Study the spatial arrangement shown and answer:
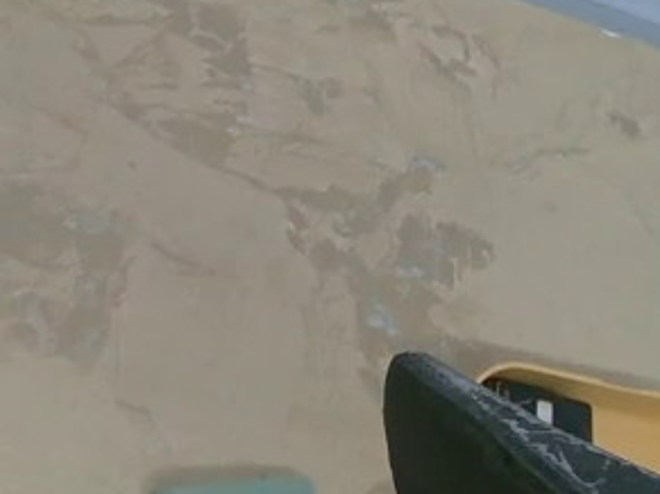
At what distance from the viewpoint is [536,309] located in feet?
1.882

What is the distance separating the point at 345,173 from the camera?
0.546 meters

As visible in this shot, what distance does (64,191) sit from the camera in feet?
1.527

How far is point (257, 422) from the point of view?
0.472 m

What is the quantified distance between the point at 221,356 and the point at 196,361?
0.013 metres

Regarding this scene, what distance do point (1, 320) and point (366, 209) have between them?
0.210m

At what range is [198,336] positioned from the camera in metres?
0.473

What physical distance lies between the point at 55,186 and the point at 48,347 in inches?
3.20

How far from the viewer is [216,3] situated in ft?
1.792

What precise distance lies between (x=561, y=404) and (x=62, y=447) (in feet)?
0.818

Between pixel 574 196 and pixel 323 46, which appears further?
pixel 574 196

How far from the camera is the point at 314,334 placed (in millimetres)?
503

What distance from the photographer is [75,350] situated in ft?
1.450

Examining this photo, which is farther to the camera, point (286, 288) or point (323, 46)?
point (323, 46)

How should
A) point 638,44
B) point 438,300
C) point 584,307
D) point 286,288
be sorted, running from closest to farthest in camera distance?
point 286,288
point 438,300
point 584,307
point 638,44

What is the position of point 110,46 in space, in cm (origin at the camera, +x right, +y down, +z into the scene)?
(-11.7, -10.7, 50.5)

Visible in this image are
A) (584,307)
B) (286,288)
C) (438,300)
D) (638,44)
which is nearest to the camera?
(286,288)

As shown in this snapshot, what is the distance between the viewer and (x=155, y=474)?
44.0 centimetres

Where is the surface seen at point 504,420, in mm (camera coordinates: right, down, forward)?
(19, 20, 117)

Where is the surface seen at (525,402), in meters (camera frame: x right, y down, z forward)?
(0.092, 0.076, 0.510)

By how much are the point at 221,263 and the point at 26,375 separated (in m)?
0.115

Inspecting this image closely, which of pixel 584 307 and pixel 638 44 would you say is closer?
pixel 584 307

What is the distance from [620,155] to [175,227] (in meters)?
0.303
